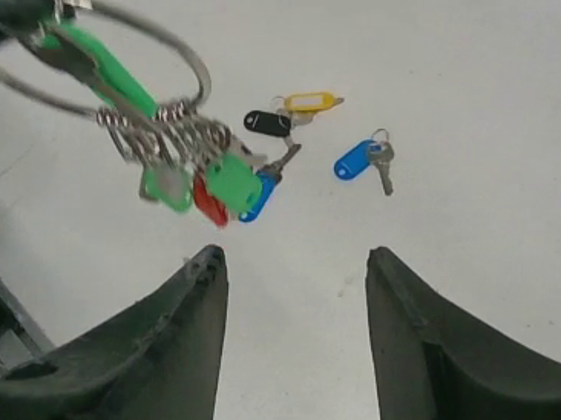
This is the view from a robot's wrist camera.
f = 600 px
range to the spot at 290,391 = 18 inches
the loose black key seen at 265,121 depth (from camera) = 22 inches
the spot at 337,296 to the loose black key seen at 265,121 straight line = 7 inches
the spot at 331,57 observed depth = 23 inches
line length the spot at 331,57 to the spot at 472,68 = 5 inches
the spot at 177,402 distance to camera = 4 inches
